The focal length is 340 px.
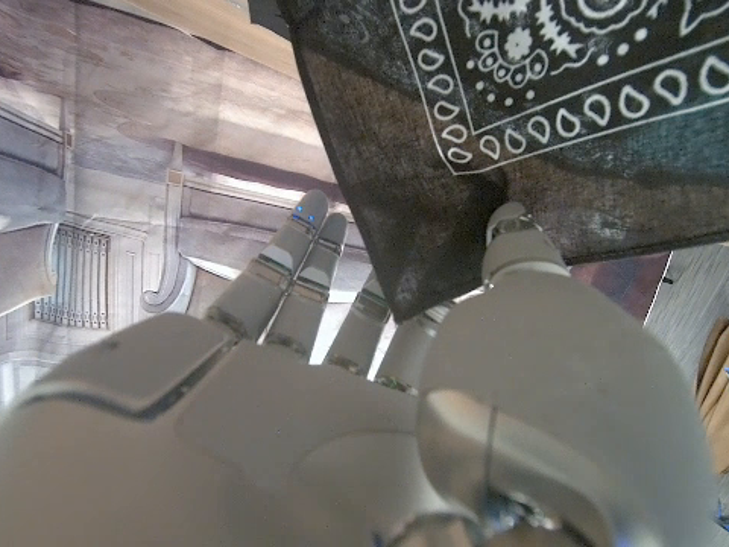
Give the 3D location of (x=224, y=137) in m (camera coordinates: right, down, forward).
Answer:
(-0.265, -0.236, 0.642)

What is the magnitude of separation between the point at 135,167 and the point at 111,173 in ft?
0.146

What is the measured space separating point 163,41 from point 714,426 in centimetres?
230.2

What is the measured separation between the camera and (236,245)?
702mm

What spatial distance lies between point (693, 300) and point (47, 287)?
2481mm

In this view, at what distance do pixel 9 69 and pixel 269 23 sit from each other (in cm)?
47.1

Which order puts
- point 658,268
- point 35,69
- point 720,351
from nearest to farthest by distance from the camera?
1. point 35,69
2. point 658,268
3. point 720,351

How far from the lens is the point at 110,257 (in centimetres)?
64.9

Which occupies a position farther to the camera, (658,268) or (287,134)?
(658,268)

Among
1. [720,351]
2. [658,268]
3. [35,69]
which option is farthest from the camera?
[720,351]

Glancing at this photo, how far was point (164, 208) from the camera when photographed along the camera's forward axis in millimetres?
646

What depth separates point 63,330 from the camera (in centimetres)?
67.1

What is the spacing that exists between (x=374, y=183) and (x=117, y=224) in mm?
687

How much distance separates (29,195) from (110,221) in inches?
4.98

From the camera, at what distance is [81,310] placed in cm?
66.7

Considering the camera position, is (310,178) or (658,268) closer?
(310,178)

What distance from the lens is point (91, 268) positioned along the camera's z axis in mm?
650

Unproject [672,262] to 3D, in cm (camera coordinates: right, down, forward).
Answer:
(160.1, -5.2, 178.2)

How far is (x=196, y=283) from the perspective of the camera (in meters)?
0.704

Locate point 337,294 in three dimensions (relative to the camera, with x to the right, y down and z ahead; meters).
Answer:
(-0.061, 0.044, 0.767)

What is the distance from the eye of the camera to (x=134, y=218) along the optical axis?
2.100 ft

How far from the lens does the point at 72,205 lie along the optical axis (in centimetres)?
62.7
